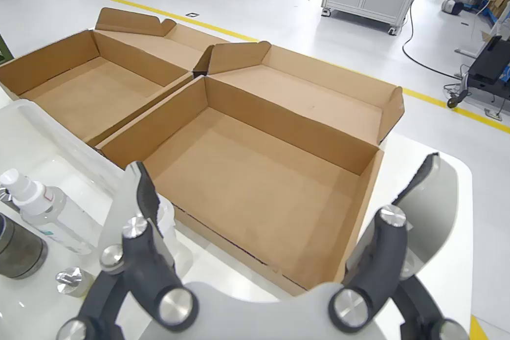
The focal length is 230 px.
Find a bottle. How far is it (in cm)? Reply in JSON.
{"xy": [48, 209], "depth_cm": 20.5}
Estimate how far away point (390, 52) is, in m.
2.150
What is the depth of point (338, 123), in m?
0.370
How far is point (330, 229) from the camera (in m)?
0.314
